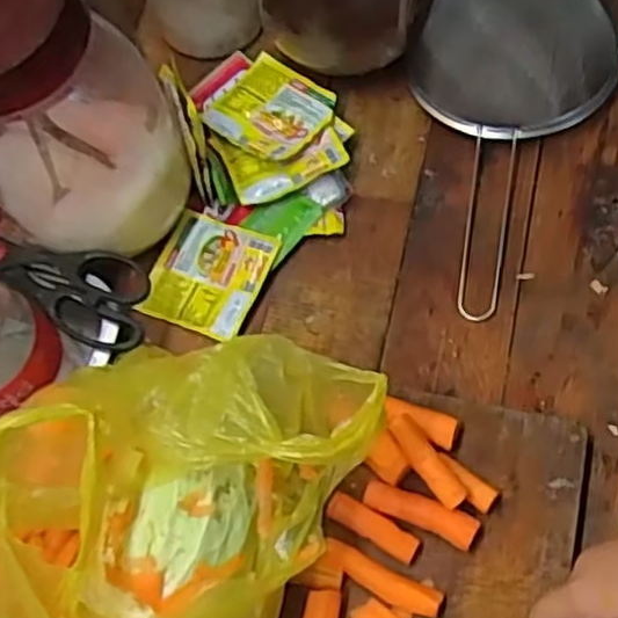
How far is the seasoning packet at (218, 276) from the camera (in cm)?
57.9
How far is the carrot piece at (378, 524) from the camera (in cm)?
49.1
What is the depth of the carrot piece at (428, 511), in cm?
48.8
